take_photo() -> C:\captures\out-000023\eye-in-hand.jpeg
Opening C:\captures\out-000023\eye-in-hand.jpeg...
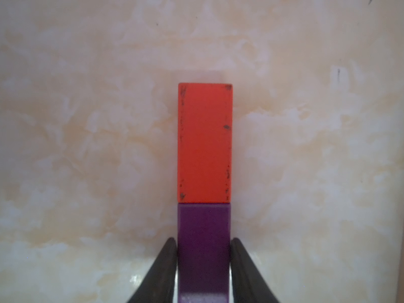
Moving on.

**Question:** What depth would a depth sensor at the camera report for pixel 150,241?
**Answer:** 4 inches.

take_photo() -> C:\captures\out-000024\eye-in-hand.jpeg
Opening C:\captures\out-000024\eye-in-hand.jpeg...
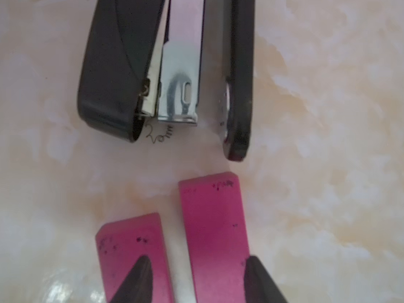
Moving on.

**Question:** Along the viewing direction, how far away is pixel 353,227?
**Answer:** It's roughly 6 inches from the lens.

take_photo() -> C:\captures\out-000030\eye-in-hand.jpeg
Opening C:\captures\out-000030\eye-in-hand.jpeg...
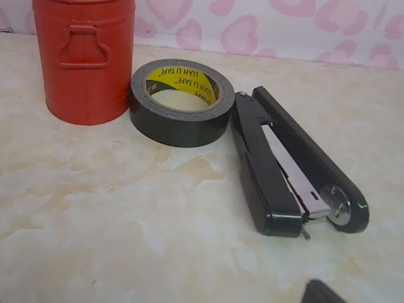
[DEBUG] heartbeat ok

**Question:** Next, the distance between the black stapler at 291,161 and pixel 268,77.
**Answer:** approx 7 inches

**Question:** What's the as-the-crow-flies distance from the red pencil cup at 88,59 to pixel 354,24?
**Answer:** They're about 16 inches apart.

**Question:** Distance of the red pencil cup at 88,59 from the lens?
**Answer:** It's 10 inches away.

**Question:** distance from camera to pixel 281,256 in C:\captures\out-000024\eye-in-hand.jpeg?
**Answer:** About 5 inches from the camera.

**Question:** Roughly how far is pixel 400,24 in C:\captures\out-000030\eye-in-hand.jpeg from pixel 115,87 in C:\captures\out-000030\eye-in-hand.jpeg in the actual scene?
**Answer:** The distance is about 18 inches.

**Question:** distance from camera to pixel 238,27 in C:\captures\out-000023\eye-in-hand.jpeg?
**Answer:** Roughly 4 inches from the viewpoint.

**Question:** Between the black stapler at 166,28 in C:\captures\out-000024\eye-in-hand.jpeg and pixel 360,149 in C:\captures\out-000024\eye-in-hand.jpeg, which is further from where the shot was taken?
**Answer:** That's pixel 360,149 in C:\captures\out-000024\eye-in-hand.jpeg.

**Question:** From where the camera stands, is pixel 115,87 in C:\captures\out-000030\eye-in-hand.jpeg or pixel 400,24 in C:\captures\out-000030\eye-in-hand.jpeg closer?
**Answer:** Pixel 115,87 in C:\captures\out-000030\eye-in-hand.jpeg is closer.

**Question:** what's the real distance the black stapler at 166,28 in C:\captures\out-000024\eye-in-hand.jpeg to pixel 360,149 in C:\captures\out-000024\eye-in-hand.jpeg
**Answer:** Best guess: 5 inches.

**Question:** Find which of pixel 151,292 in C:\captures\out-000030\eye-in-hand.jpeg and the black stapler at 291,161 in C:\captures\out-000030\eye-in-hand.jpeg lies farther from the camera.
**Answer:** The black stapler at 291,161 in C:\captures\out-000030\eye-in-hand.jpeg, by depth.

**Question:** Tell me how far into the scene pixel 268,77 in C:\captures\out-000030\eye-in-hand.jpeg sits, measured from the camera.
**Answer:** Roughly 17 inches.

